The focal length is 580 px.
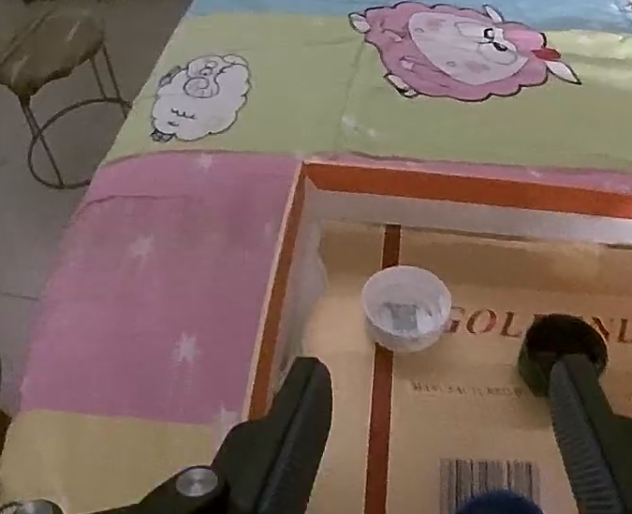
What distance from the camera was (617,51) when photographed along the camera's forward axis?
30.8 centimetres

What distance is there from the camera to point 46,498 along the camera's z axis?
0.558ft

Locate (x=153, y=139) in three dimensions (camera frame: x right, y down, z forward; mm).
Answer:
(-81, -55, 270)

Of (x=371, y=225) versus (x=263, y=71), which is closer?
(x=371, y=225)

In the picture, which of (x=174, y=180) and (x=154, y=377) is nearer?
(x=154, y=377)

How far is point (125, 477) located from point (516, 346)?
0.469 feet

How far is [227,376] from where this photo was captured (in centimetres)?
19.7

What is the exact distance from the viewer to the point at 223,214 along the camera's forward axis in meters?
0.239

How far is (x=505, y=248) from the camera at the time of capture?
0.221 m

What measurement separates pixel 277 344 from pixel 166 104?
0.163 meters

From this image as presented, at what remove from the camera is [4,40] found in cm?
150.7

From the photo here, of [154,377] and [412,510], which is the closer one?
[412,510]

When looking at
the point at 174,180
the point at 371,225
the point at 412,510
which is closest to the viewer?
the point at 412,510

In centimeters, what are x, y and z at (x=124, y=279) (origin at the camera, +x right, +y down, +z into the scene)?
(-7.7, 1.0, 22.2)

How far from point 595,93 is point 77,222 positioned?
277 millimetres

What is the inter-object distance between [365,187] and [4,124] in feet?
4.479

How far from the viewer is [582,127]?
26.8cm

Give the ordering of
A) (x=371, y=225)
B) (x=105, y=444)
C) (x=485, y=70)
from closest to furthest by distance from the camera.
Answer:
(x=105, y=444), (x=371, y=225), (x=485, y=70)

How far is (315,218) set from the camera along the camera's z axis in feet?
0.741

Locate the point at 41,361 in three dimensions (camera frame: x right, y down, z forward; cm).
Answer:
(-10.7, 4.0, 20.2)

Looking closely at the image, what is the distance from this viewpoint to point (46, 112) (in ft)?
4.158

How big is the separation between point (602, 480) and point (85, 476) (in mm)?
163

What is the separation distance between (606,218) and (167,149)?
0.199m
